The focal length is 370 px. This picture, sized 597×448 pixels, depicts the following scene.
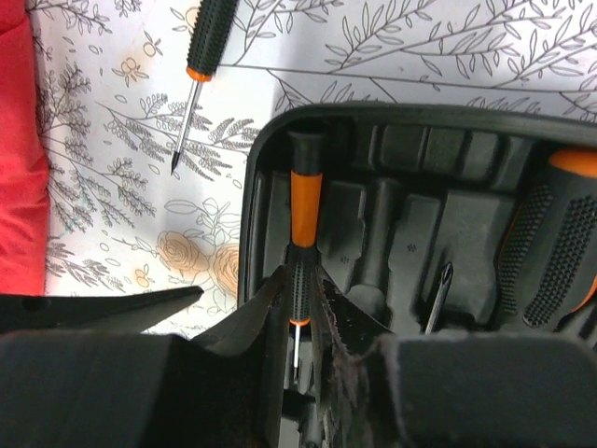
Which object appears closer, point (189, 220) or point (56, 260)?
point (189, 220)

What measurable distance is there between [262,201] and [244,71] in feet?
0.187

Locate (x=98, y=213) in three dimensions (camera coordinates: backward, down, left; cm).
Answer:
(-21.8, -0.9, 12.2)

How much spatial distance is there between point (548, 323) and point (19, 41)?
0.824 ft

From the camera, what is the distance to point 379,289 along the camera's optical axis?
6.21 inches

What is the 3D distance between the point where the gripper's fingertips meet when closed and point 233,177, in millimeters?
62

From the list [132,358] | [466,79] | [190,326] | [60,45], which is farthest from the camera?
[190,326]

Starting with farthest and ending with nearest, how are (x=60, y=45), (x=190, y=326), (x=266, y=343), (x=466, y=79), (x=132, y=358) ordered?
(x=190, y=326)
(x=60, y=45)
(x=466, y=79)
(x=266, y=343)
(x=132, y=358)

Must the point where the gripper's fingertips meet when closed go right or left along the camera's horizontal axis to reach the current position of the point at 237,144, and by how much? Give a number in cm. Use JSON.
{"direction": "left", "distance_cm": 2.9}

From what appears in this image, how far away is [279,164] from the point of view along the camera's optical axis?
0.141 m

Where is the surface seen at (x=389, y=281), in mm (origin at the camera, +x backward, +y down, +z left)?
(-153, 22, -37)

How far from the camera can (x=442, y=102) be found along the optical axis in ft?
0.455

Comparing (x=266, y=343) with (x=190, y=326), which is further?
(x=190, y=326)

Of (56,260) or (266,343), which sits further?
(56,260)

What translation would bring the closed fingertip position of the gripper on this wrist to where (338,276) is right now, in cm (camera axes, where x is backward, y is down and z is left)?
(-0.9, 0.2, -1.6)

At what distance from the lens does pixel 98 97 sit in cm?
18.1

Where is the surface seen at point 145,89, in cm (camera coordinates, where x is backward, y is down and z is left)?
(-17.1, -6.6, 7.4)

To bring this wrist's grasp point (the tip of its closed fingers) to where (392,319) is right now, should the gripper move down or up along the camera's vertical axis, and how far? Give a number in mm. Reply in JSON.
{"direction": "down", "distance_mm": 22}

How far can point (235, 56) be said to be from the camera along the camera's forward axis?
15.3 cm

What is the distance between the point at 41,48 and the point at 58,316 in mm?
131

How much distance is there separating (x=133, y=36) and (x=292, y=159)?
97 millimetres

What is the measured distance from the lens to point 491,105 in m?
0.134

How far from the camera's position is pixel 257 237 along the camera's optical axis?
155 millimetres

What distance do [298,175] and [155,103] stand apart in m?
0.089

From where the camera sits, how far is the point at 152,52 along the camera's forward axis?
16.2 cm

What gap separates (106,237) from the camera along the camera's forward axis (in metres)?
0.225

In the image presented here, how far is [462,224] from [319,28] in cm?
9.3
